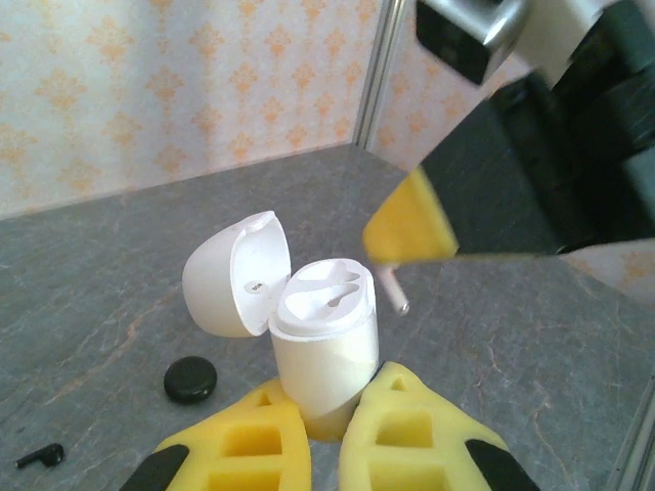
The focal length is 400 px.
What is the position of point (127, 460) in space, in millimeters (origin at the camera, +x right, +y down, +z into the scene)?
(-162, 178, 332)

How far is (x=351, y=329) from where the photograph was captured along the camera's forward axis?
0.238 feet

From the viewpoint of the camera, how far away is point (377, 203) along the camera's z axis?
759mm

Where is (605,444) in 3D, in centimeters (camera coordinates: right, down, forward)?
(30.1, 21.0, 42.4)

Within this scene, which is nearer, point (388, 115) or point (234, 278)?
point (234, 278)

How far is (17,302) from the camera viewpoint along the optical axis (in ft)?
1.437

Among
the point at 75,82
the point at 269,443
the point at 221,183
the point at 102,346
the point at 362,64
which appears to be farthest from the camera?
the point at 362,64

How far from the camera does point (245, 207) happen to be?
2.194 ft

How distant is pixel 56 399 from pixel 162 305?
14.0 centimetres

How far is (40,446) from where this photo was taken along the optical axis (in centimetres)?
32.9

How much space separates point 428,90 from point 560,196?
79.7cm

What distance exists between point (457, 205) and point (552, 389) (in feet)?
1.436

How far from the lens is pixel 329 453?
365 mm

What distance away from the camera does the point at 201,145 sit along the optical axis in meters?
0.714

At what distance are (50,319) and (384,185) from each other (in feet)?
1.997

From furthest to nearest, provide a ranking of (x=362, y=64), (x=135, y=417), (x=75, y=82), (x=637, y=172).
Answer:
(x=362, y=64)
(x=75, y=82)
(x=135, y=417)
(x=637, y=172)

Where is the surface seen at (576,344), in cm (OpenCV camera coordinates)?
(34.5, 13.2, 54.1)

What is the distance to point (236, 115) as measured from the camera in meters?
0.733

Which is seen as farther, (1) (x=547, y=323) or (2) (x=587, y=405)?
(1) (x=547, y=323)

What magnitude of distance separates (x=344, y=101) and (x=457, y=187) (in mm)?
829

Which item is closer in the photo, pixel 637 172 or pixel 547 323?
pixel 637 172

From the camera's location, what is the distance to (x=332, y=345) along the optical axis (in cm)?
7.1

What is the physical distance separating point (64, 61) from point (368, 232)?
1.787 feet
